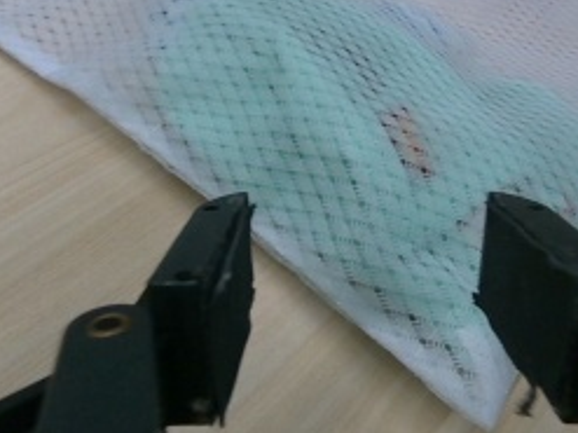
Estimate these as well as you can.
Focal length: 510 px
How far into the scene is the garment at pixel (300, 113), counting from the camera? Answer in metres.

Approximately 0.180 m.

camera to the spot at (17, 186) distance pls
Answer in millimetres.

Approximately 193 mm.

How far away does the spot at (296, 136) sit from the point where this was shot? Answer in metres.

Approximately 0.179 m.

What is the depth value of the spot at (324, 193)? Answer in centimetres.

Approximately 17.3 cm.

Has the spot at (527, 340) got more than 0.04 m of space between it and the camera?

Yes.

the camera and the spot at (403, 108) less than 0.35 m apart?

Yes.

